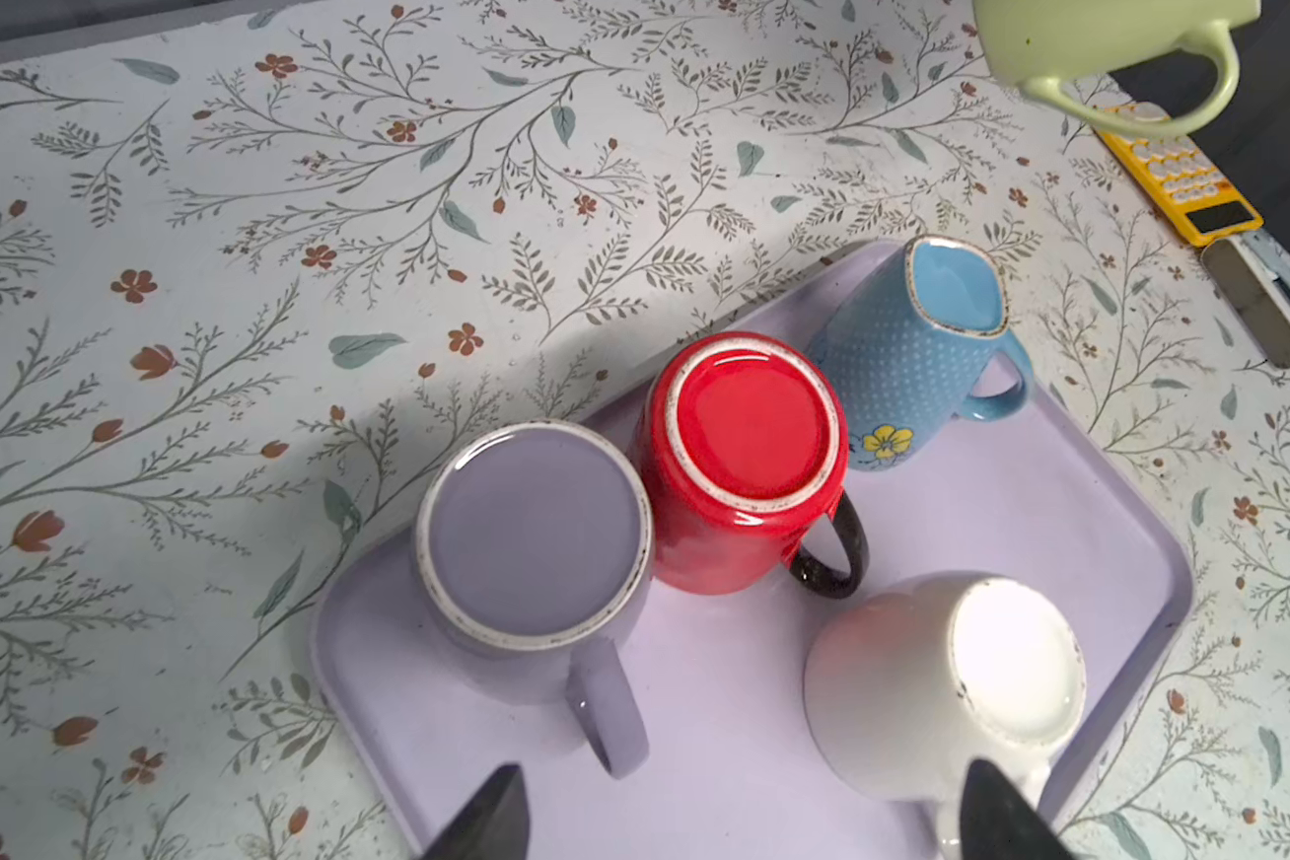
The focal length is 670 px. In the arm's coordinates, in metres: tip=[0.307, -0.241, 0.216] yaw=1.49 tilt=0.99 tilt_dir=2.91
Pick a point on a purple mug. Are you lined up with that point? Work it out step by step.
Purple mug: pixel (533, 535)
Spot straight below the gripper: (621, 812)
Gap right in the image ≈ -0.041 m
Gap up in the image ≈ 0.074 m
Image right, in the arm's axes = (cos(yaw), sin(yaw)) = (cos(1.49), sin(1.49)) = (0.081, 0.997)
Image up, in the arm's axes = (-sin(yaw), cos(yaw)) = (-0.997, 0.081)
Move = gap right * image right + gap up * image up = -0.041 * (0.081, 0.997) + 0.074 * (-0.997, 0.081) = (-0.077, -0.035) m
New position = tip + move = (0.307, -0.241) + (-0.077, -0.035) = (0.230, -0.276) m
Length of the move = sqrt((-0.077)^2 + (-0.035)^2) = 0.085 m
Lined up (within 0.02 m)? 0.085 >= 0.02, so no
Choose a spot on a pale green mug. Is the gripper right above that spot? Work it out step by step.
Pale green mug: pixel (1075, 14)
Spot straight below the gripper: (621, 812)
Gap right in the image ≈ 0.155 m
Gap up in the image ≈ 0.276 m
Image right, in the arm's axes = (cos(yaw), sin(yaw)) = (cos(1.49), sin(1.49)) = (0.081, 0.997)
Image up, in the arm's axes = (-sin(yaw), cos(yaw)) = (-0.997, 0.081)
Move = gap right * image right + gap up * image up = 0.155 * (0.081, 0.997) + 0.276 * (-0.997, 0.081) = (-0.263, 0.177) m
New position = tip + move = (0.307, -0.241) + (-0.263, 0.177) = (0.044, -0.064) m
Length of the move = sqrt((-0.263)^2 + 0.177^2) = 0.317 m
Lined up (within 0.02 m)? 0.317 >= 0.02, so no
